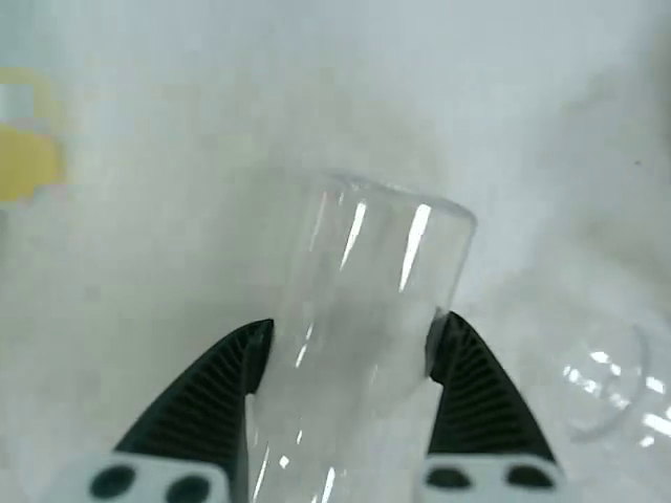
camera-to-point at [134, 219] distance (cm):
15.8
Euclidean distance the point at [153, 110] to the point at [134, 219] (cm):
3.6
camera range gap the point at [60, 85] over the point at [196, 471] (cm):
8.2
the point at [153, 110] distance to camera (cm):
15.4
